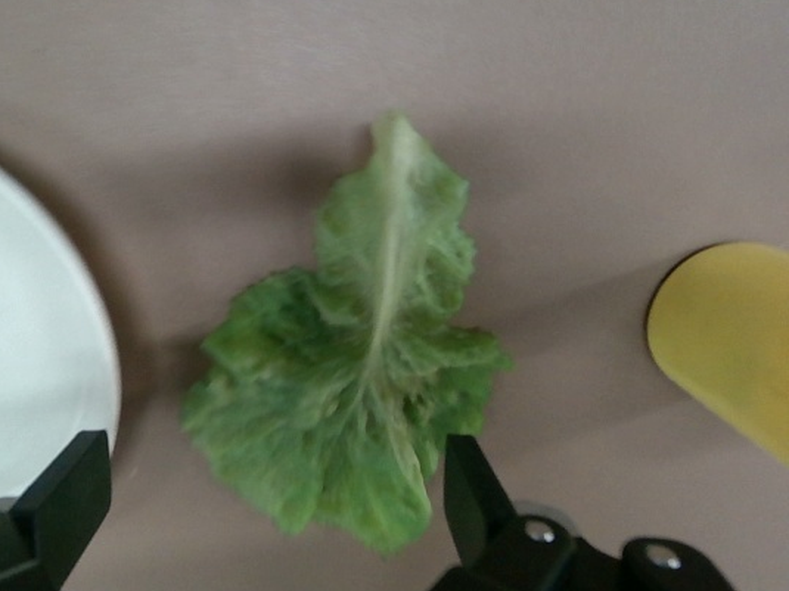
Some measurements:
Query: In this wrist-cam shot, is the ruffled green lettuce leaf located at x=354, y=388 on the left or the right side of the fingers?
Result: right
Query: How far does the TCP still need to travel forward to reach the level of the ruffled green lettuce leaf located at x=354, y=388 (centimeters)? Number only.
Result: 5.4
